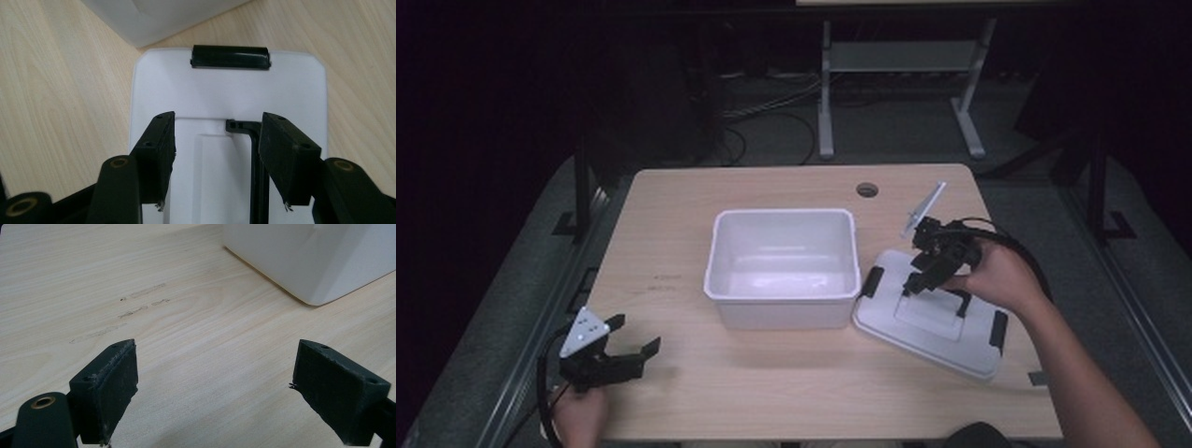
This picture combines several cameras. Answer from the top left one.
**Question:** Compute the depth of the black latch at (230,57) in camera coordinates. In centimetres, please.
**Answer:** ~17.8cm

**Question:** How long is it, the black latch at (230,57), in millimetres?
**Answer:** ~68mm

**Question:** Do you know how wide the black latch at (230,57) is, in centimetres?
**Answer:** ~2.0cm

